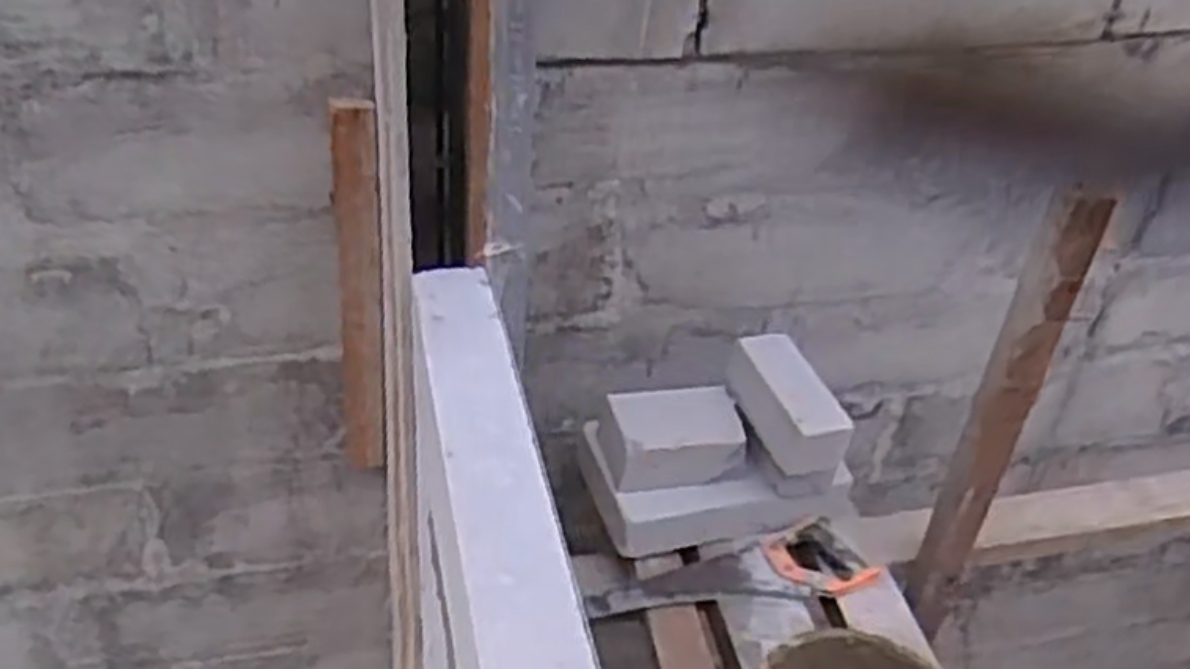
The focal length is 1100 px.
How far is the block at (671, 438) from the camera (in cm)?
149.7
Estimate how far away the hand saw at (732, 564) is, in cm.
146.1
